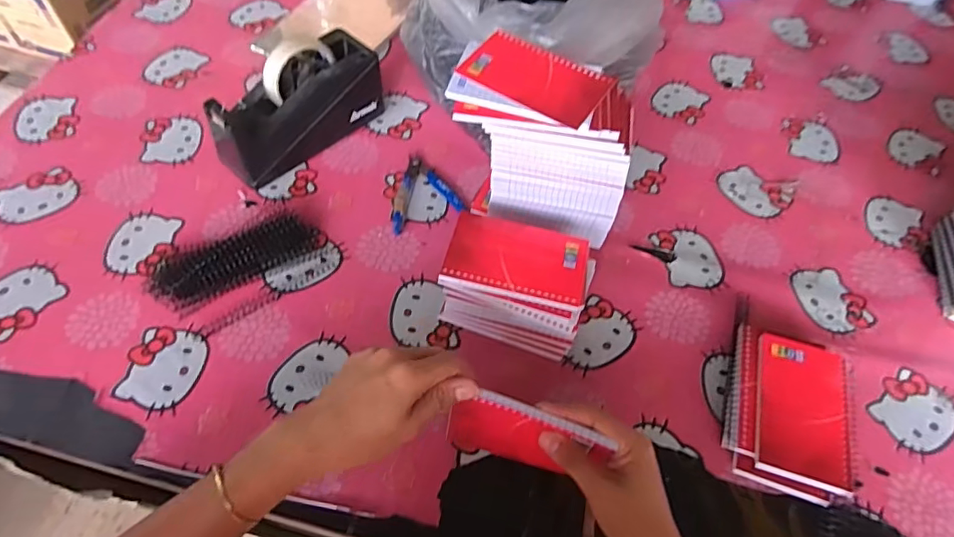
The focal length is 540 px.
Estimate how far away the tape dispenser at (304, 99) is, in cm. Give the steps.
Edge pixels: (218, 155), (378, 55)
True size ≈ 22.1 cm
Apparent size = √((378 - 218)² + (155 - 55)²) = 189 px
Distance from the camera = focal length · true size / apparent size = 540 · 22.1 / 189 = 63.1 cm
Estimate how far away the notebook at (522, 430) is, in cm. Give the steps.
Edge pixels: (450, 413), (615, 452)
True size ≈ 13.6 cm
Apparent size = √((615 - 450)² + (452 - 413)²) = 170 px
Distance from the camera = focal length · true size / apparent size = 540 · 13.6 / 170 = 43.2 cm
